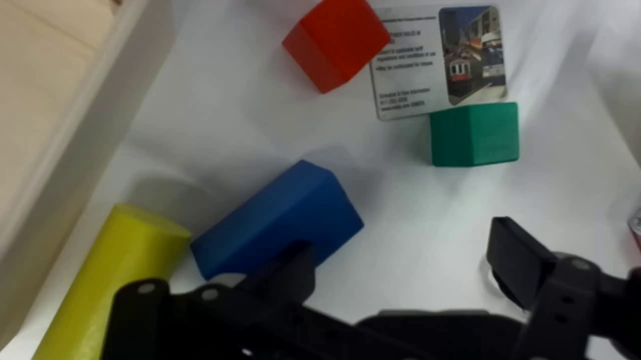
<question>The blue block near (301, 210) from the spot at pixel (94, 88), distance in centimeters?</question>
<answer>about 7.8 centimetres</answer>
<question>Looking from the camera, how much further away is the spot at pixel (295, 90) than the spot at pixel (95, 279) in centimeters?</question>
<answer>about 4.7 centimetres</answer>
<question>Is the spot at pixel (121, 268) less than 7 centimetres from the camera?</question>
<answer>no</answer>
<question>How far does the blue block near (301, 210) lie from the point of view of this shot in centimeters?</question>
<answer>about 14.1 centimetres</answer>
<question>how far away is the spot at pixel (94, 88) from the camera in this shot
[centimeters]</question>
<answer>about 9.2 centimetres</answer>
<question>Looking at this photo, what's the depth of the spot at pixel (546, 135) in centimeters?</question>
<answer>about 22.2 centimetres</answer>
<question>The spot at pixel (81, 232) vs the spot at pixel (390, 264), which is nearer the lens?</question>
<answer>the spot at pixel (81, 232)</answer>
<question>How far would I have to move to get from the spot at pixel (81, 232) to the spot at pixel (121, 268) in a straight line in centimeters?</question>
<answer>about 3.5 centimetres</answer>
